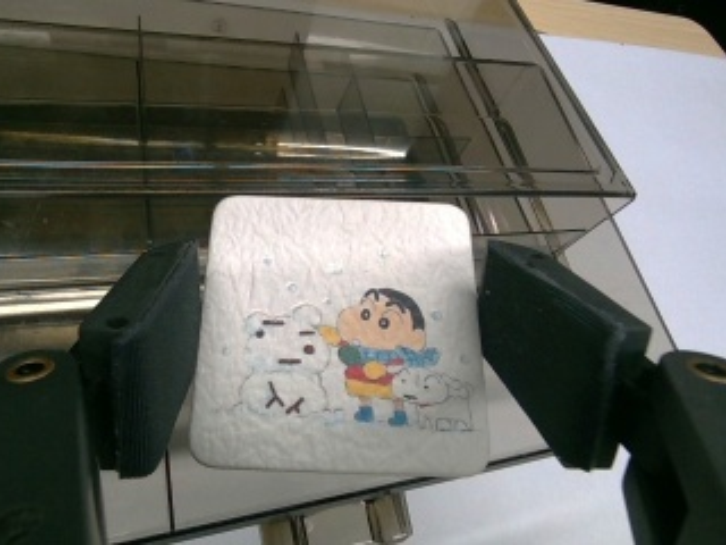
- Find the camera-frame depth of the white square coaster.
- About 89 millimetres.
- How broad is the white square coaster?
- About 52 millimetres.
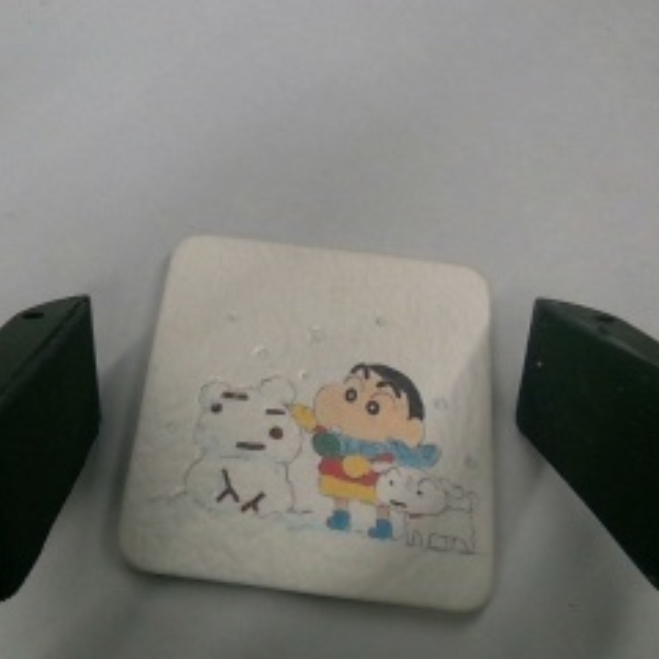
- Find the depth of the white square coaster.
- About 97 millimetres.
